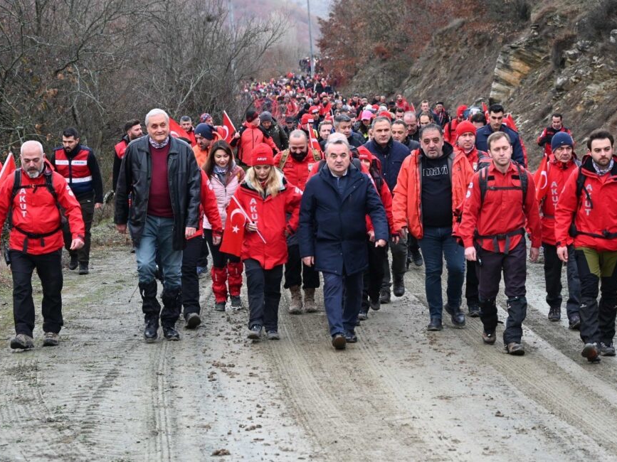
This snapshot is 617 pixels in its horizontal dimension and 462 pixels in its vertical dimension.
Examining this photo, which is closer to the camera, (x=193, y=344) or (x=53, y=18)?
(x=193, y=344)

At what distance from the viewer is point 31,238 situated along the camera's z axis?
367 inches

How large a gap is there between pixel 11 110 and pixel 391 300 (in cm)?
1095

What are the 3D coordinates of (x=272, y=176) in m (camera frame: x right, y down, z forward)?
(-0.37, -0.56, 9.82)

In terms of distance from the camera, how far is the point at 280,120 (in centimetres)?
4309

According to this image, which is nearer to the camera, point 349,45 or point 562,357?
point 562,357

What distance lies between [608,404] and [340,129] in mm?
6331

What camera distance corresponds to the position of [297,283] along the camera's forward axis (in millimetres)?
11226

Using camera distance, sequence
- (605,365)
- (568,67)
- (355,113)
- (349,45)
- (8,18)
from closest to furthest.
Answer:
(605,365) < (8,18) < (568,67) < (355,113) < (349,45)

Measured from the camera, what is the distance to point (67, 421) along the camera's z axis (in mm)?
7002

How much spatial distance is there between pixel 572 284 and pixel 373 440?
462 centimetres

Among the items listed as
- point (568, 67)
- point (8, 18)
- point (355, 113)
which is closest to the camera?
point (8, 18)

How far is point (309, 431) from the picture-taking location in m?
6.76

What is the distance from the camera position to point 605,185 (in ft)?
28.7

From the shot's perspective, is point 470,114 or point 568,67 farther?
point 568,67

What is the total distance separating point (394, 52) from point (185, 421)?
51.3 meters

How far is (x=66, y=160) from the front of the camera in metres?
14.0

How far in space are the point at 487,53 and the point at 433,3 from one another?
10.4m

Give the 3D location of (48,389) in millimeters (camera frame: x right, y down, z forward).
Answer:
(-2138, 1309, 7894)

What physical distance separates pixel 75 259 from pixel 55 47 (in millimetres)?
7404

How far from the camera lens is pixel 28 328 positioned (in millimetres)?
9440

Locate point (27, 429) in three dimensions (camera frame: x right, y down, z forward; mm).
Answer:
(-1992, 1409, 6793)

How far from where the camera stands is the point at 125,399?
298 inches
